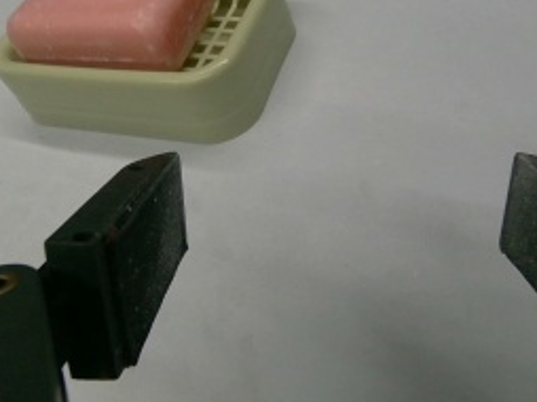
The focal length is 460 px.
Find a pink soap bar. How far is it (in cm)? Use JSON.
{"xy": [115, 13], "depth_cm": 18.0}
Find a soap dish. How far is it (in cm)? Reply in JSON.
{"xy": [199, 104], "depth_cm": 17.4}
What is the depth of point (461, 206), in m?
0.15
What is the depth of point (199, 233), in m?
0.17
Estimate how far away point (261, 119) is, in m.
0.19
